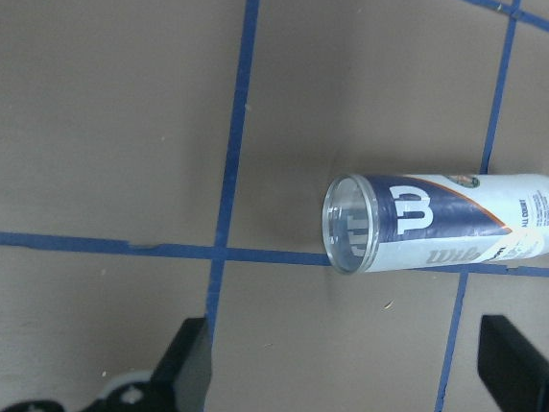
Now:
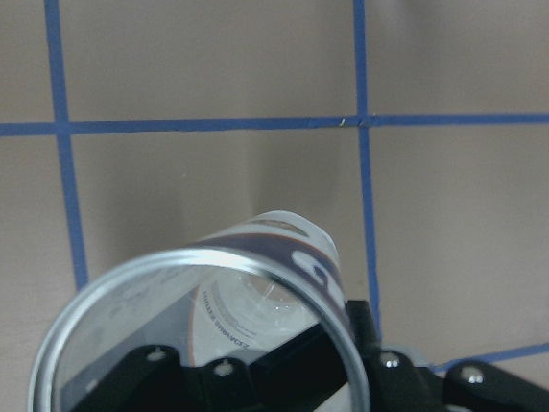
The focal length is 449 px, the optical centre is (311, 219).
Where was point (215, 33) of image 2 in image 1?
out of view
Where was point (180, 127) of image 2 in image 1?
out of view
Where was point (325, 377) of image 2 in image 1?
moved
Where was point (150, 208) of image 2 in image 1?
[319, 35]
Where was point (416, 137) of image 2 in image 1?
[545, 46]
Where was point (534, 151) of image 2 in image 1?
out of view
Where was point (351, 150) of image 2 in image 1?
[496, 39]
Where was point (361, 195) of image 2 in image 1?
[493, 85]
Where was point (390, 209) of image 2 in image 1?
[512, 107]
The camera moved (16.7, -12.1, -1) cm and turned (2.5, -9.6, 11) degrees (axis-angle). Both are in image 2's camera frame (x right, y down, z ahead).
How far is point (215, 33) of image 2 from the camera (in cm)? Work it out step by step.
In image 1: out of view, so can't triangulate
Estimated depth: about 36.4 cm
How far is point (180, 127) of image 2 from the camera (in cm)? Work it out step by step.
In image 1: out of view, so can't triangulate
Estimated depth: about 36.0 cm
